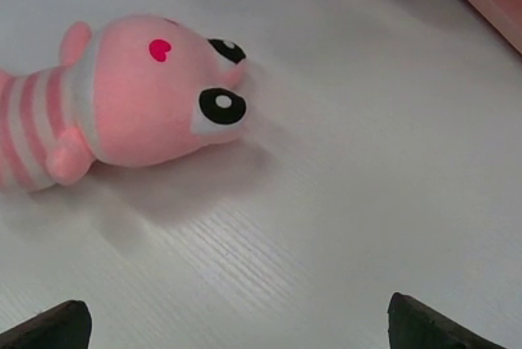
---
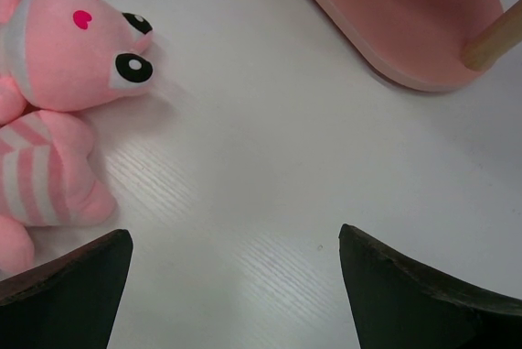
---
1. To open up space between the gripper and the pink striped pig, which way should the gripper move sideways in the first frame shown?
right
